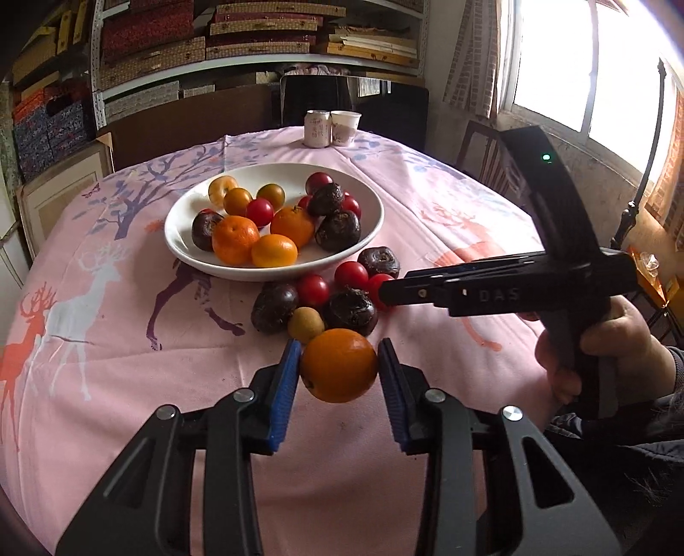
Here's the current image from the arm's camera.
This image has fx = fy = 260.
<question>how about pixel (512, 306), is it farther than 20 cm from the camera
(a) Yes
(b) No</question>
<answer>(b) No</answer>
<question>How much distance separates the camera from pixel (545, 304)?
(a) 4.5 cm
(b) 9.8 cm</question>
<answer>(b) 9.8 cm</answer>
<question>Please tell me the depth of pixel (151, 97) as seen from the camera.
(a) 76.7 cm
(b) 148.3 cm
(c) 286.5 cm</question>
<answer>(a) 76.7 cm</answer>
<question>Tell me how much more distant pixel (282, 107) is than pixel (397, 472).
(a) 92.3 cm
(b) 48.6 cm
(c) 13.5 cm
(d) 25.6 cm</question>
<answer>(a) 92.3 cm</answer>
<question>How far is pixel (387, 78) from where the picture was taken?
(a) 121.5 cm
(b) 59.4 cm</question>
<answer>(a) 121.5 cm</answer>
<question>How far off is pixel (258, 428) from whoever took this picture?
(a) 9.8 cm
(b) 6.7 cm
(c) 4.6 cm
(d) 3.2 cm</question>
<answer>(b) 6.7 cm</answer>
